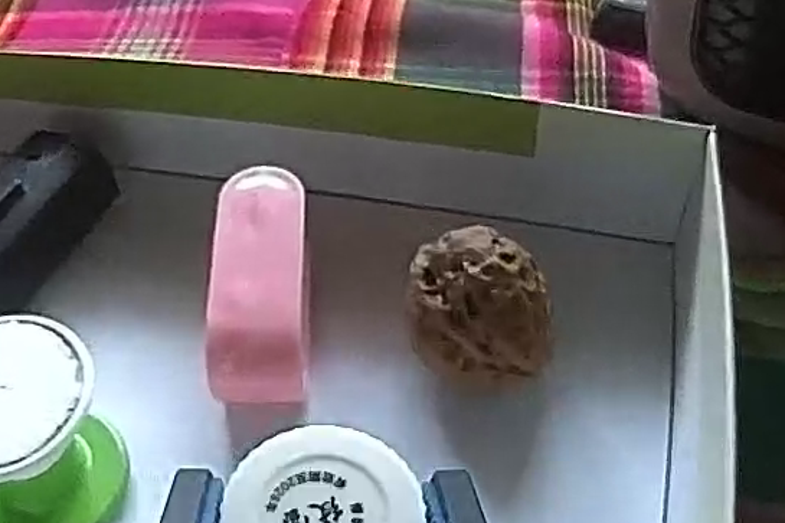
Quick one: is the pink case at pixel (x=258, y=280) under 39 millimeters wide?
Yes
